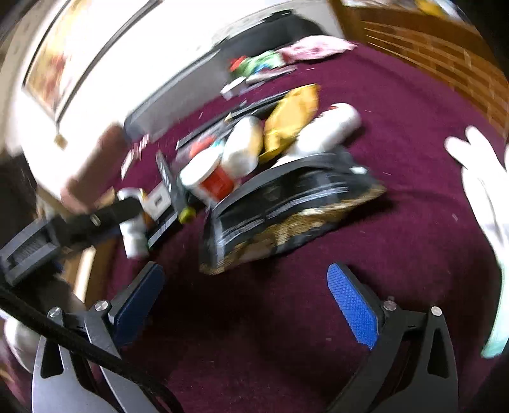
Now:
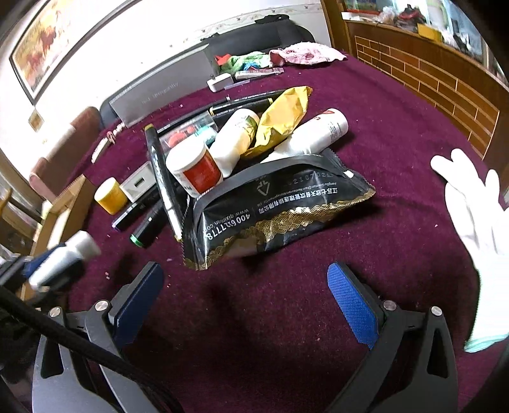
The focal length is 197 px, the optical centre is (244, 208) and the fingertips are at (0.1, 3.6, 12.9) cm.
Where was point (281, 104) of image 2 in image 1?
[289, 106]
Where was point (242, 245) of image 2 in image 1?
[255, 249]
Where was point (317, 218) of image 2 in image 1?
[329, 218]
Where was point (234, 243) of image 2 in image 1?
[247, 247]
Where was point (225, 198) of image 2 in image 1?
[237, 205]
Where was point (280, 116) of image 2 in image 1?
[289, 118]
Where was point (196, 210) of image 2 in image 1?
[213, 219]
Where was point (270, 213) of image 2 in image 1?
[281, 217]
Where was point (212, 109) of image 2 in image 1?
[230, 116]
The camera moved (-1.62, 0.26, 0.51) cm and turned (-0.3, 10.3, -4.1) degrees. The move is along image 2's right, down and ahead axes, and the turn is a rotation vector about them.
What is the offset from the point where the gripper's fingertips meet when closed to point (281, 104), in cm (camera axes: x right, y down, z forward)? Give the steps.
In image 1: (289, 106)
Lens distortion: large, but it mostly cancels out here
With the camera's turn undone = (289, 106) rotated by (0.3, -10.3, 4.1) degrees = (260, 110)
Disparity in x = 260 − 281 = -21 px
Pixels from centre = 260 − 244 = 16 px
Depth = (focal length × move right − pixels from centre × move ahead) / disparity = (197 × (-1.62) − 16 × 0.51) / (-21) = (-319.14 − 8.16) / (-21) = -327.3 / (-21) = 15.6 cm
Right of the camera ≈ 3.4 cm
Down from the camera ≈ -9.3 cm
From the fingertips = (right, down, depth) − fingertips = (3.4, -9.3, 15.6) − (0.1, 3.6, 12.9) = (3.3, -12.9, 2.7) cm
Would the fingertips close on that exact spot? no
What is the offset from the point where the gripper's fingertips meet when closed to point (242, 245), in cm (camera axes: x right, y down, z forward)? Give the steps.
In image 1: (255, 249)
Lens distortion: small
With the camera's turn undone = (255, 249) rotated by (0.3, -10.3, 4.1) degrees = (217, 248)
Disparity in x = 217 − 242 = -25 px
Pixels from centre = 217 − 244 = -27 px
Depth = (focal length × move right − pixels from centre × move ahead) / disparity = (197 × (-1.62) − (-27) × 0.51) / (-25) = (-319.14 − (-13.77)) / (-25) = -305.37 / (-25) = 12.2 cm
Right of the camera = (x − centre x) × depth / focal length = (242 − 244) × 12.2 / 197 = -0.1 cm
Down from the camera = (y − centre y) × depth / focal length = (245 − 208) × 12.2 / 197 = 2.3 cm
From the fingertips = (right, down, depth) − fingertips = (-0.1, 2.3, 12.2) − (0.1, 3.6, 12.9) = (-0.2, -1.3, -0.7) cm
Would the fingertips close on that exact spot? maybe
